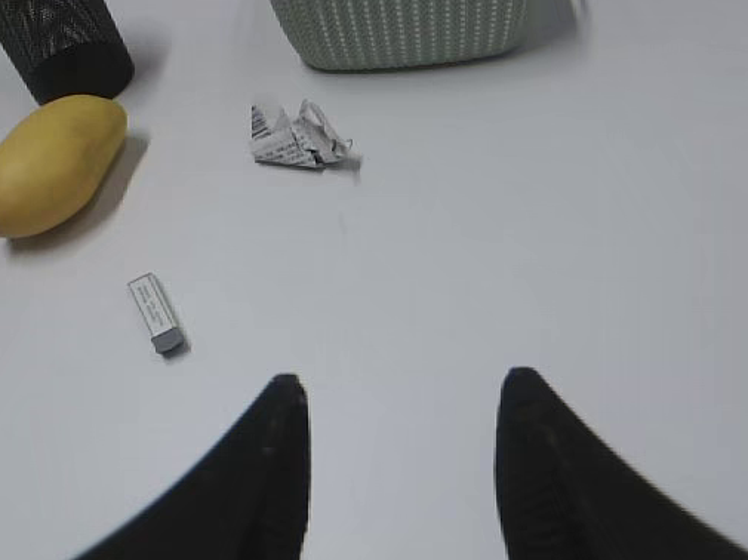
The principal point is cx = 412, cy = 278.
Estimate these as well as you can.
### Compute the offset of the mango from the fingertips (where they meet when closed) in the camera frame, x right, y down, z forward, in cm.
-20.6, -9.1, 29.8

